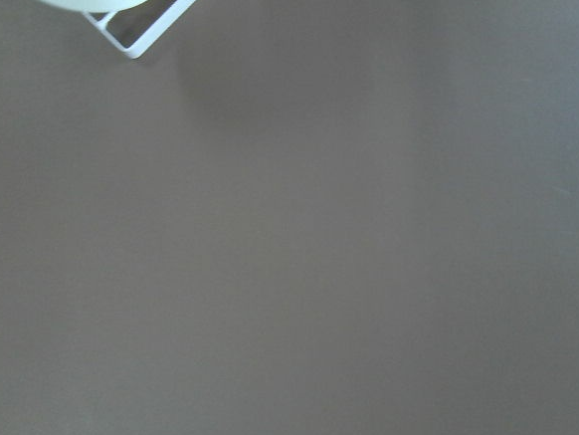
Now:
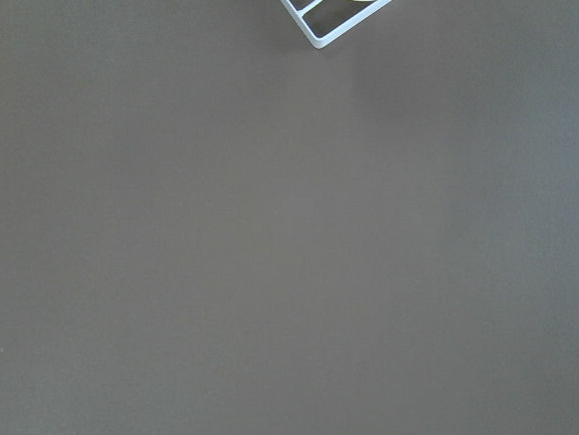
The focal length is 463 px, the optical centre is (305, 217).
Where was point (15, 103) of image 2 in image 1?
out of view
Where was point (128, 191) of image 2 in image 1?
out of view
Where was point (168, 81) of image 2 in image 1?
out of view
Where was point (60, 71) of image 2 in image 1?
out of view
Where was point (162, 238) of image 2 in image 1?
out of view
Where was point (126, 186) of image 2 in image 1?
out of view
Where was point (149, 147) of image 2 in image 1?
out of view
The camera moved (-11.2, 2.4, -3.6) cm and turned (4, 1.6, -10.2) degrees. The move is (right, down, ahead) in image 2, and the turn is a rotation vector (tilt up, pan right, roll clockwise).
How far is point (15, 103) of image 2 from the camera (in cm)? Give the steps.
Match in image 1: out of view, so can't triangulate
Estimated depth ~ 33.7 cm
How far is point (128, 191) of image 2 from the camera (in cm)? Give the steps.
Match in image 1: out of view, so can't triangulate
Estimated depth ~ 33.4 cm
